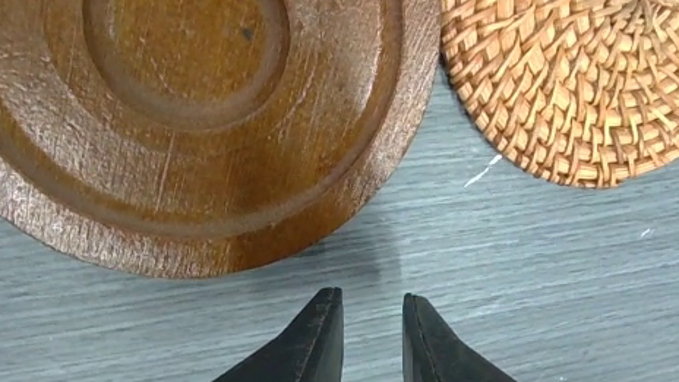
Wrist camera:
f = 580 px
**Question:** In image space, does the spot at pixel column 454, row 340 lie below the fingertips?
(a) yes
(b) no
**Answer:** a

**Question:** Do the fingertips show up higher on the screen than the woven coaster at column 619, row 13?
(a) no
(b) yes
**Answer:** a

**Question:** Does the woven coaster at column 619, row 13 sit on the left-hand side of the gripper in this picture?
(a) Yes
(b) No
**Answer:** b

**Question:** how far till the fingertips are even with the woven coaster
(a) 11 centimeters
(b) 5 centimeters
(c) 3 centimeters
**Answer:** b

